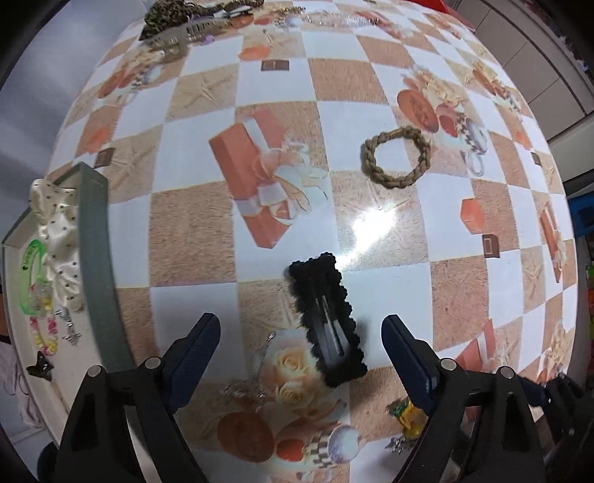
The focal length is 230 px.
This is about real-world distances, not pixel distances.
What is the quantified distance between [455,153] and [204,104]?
21.8cm

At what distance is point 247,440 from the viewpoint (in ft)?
0.394

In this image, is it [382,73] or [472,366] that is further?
[382,73]

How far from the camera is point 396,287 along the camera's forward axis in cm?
13.7

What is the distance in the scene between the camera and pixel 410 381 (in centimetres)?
7.4

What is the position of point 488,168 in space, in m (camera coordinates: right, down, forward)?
(0.182, -0.082, 0.153)

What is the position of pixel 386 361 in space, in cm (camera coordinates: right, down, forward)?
(5.7, 7.1, 13.1)

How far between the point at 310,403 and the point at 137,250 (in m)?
0.157

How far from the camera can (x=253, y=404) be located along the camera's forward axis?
0.408 feet

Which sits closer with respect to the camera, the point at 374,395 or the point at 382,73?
the point at 374,395

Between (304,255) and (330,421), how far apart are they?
0.378 ft

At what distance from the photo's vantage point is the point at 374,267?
138 mm

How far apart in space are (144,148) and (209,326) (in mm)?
152

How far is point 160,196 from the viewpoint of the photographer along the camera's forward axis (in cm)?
13.7

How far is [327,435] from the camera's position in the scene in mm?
123

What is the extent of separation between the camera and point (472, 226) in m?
0.145

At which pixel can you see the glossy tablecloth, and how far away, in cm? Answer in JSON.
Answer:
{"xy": [371, 223], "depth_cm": 14.1}
